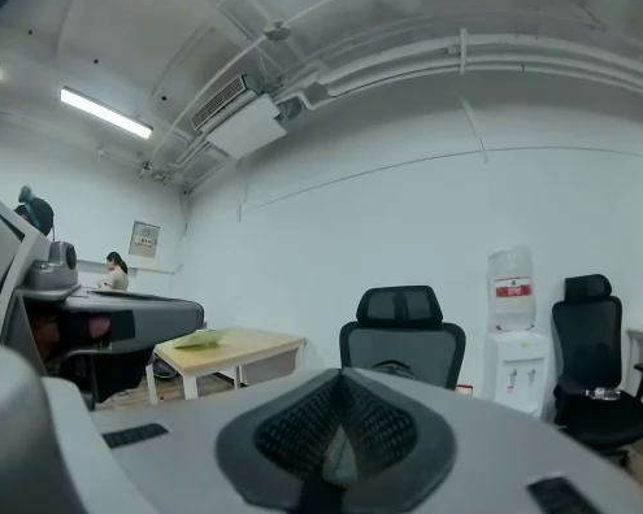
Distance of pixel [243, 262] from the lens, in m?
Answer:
approximately 2.12m
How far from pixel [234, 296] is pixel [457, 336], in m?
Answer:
approximately 2.14m
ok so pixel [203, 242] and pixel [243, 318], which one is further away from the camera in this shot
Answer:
pixel [203, 242]
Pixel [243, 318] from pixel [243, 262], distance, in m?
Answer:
approximately 0.61m
